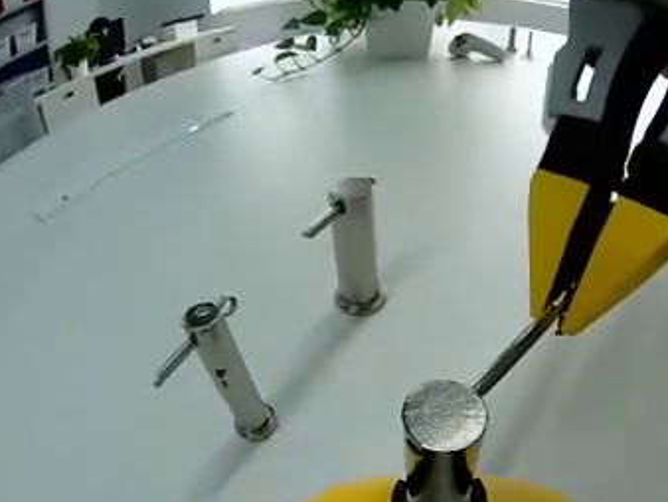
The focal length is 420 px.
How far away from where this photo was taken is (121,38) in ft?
9.45

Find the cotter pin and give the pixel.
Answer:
[510,356]

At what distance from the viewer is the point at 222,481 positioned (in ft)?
0.46

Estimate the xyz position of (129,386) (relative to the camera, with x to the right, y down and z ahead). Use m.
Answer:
(-0.107, 0.063, 0.186)

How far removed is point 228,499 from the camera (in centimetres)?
13.5

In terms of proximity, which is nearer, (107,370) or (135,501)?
(135,501)

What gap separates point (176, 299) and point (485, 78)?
23.99 inches

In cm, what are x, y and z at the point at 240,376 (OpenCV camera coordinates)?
(-3.4, 4.2, 13.8)

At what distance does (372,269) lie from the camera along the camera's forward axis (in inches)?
7.81

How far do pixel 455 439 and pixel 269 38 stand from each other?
380.0 cm

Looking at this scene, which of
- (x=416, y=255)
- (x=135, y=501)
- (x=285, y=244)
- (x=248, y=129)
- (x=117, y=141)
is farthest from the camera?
(x=117, y=141)

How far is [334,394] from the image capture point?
0.17 m

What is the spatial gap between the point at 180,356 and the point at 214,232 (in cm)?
18.1

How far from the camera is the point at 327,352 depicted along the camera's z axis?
0.19m

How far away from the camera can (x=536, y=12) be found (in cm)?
184.8

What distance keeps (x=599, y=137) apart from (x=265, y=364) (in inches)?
6.51

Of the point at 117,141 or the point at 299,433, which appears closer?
the point at 299,433

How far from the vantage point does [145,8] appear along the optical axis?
13.820 ft
